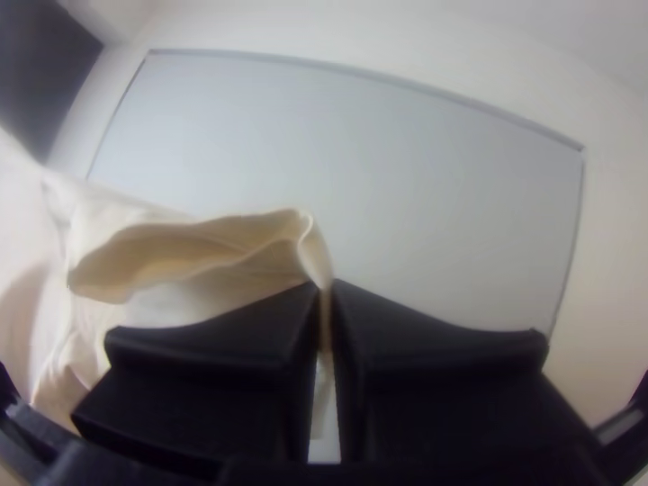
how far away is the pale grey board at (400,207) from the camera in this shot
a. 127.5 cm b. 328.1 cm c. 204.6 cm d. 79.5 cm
d
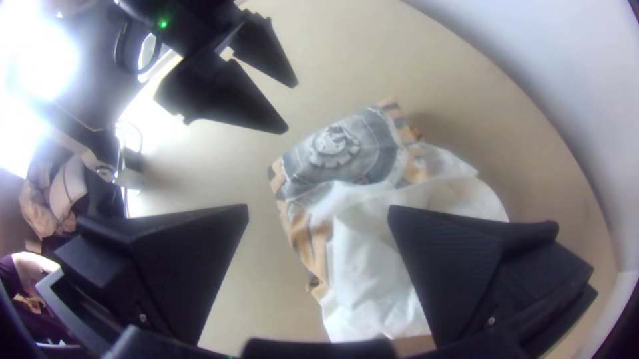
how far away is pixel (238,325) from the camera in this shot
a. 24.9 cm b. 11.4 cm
a
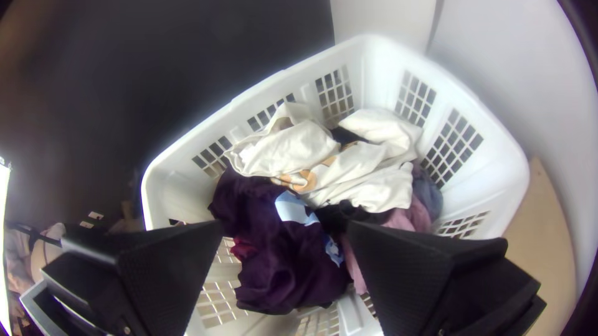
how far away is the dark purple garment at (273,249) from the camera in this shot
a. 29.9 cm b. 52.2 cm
a
